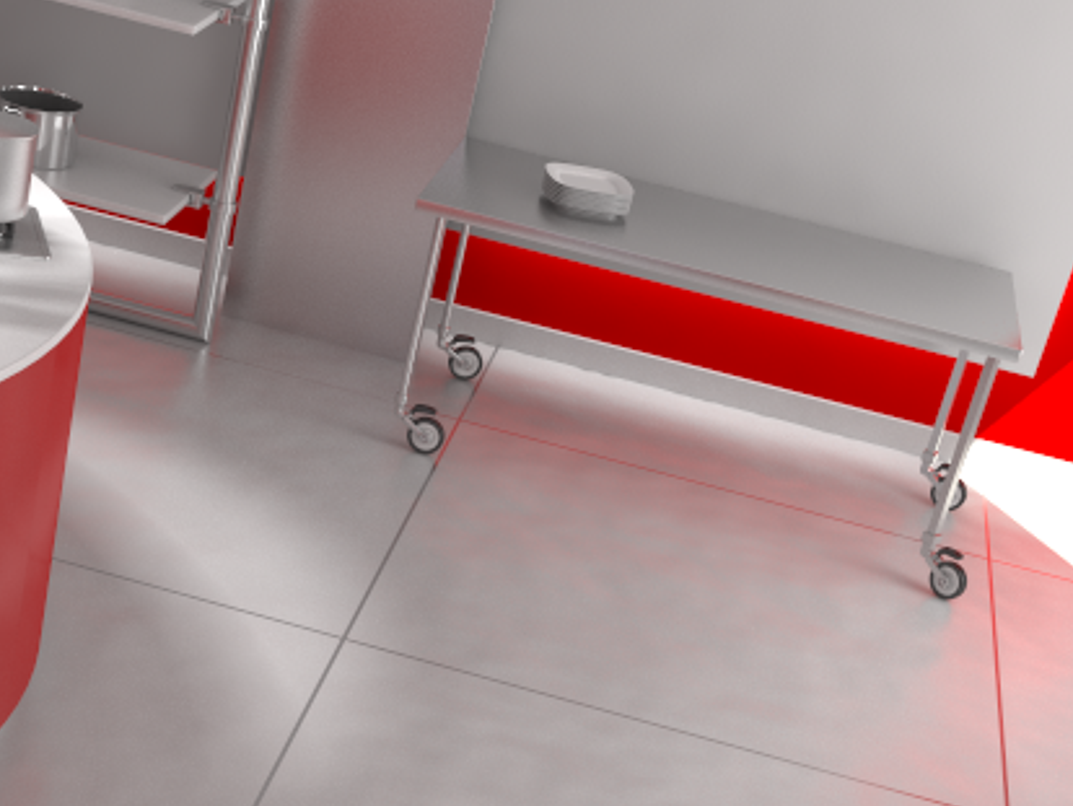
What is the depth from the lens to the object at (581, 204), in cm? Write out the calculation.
Edges: (542, 196), (629, 212)
True size parallel to the image plane ≈ 23.0 cm
Apparent size = √((629 − 542)² + (212 − 196)²) = 88 px
Focal length ≈ 2300 px
Distance from the camera = focal length × true size ÷ apparent size = 2300 × 23.0 ÷ 88 = 601.1 cm
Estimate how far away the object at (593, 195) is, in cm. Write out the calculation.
Edges: (541, 186), (632, 199)
True size parallel to the image plane ≈ 24.2 cm
Apparent size = √((632 − 541)² + (199 − 186)²) = 92 px
Distance from the camera = focal length × true size ÷ apparent size = 2300 × 24.2 ÷ 92 = 605.0 cm
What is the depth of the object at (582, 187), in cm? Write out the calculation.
Edges: (543, 181), (632, 190)
True size parallel to the image plane ≈ 23.4 cm
Apparent size = √((632 − 543)² + (190 − 181)²) = 89 px
Distance from the camera = focal length × true size ÷ apparent size = 2300 × 23.4 ÷ 89 = 604.7 cm
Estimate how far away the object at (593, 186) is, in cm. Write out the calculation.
Edges: (543, 180), (632, 189)
True size parallel to the image plane ≈ 23.4 cm
Apparent size = √((632 − 543)² + (189 − 180)²) = 89 px
Distance from the camera = focal length × true size ÷ apparent size = 2300 × 23.4 ÷ 89 = 604.7 cm
